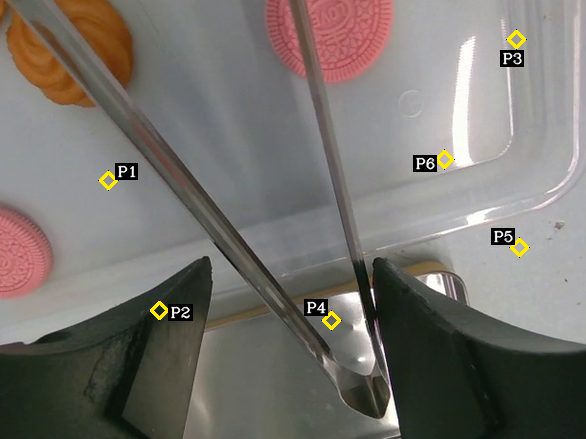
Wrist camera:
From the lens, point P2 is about 94 mm away.
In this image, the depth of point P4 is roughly 186 mm.
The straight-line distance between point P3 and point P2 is 154 mm.
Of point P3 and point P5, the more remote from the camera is point P5.
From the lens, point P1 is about 159 mm away.
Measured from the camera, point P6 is 156 mm away.
